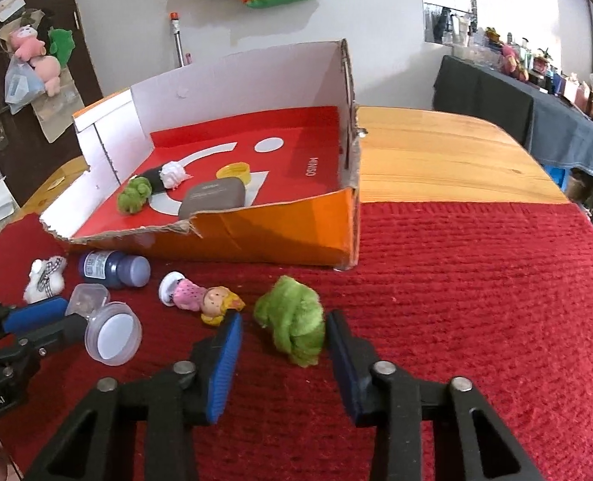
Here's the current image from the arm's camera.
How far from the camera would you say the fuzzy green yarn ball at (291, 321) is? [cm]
The range from the camera to the fuzzy green yarn ball at (291, 321) is 10.5 centimeters.
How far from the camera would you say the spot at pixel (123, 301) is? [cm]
The range from the camera to the spot at pixel (123, 301) is 14.9 centimeters.
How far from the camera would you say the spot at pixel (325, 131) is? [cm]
The range from the camera to the spot at pixel (325, 131) is 28.1 centimeters.
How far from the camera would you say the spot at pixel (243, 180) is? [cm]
The range from the camera to the spot at pixel (243, 180) is 22.1 centimeters.
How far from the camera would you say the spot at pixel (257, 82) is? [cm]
The range from the camera to the spot at pixel (257, 82) is 25.9 centimeters.
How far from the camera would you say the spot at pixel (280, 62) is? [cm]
The range from the camera to the spot at pixel (280, 62) is 24.1 centimeters.
